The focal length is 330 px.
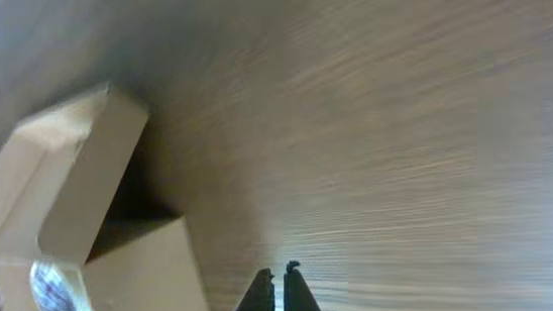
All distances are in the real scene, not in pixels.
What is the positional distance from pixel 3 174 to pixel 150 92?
211mm

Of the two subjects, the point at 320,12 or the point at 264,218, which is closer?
the point at 320,12

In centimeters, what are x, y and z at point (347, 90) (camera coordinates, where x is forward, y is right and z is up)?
(20.5, 4.4, 4.0)

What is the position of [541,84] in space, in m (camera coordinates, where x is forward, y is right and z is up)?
(0.156, 0.128, 0.034)

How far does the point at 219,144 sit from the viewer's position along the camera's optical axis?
0.881 ft

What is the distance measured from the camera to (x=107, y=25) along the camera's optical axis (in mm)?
307

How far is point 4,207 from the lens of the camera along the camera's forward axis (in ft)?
1.157

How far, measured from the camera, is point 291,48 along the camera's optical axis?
0.218 meters

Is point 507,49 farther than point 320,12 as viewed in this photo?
No

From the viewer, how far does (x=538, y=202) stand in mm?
166

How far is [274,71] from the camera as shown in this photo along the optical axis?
0.747 feet

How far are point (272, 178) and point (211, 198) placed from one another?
69 mm

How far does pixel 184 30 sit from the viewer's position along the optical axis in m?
0.261

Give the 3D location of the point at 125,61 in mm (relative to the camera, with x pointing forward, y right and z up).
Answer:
(304, -139, 87)

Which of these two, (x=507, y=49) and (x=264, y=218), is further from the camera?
(x=264, y=218)

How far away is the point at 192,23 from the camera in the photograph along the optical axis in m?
0.255

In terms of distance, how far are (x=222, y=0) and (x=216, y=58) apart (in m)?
0.040

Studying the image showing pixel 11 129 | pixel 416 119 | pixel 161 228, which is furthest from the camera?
pixel 11 129

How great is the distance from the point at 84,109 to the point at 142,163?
0.071 metres

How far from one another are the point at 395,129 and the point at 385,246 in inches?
3.07

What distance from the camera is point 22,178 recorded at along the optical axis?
37.1 cm

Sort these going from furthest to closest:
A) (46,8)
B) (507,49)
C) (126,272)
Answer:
(46,8) → (126,272) → (507,49)

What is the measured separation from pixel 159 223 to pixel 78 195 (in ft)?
0.275
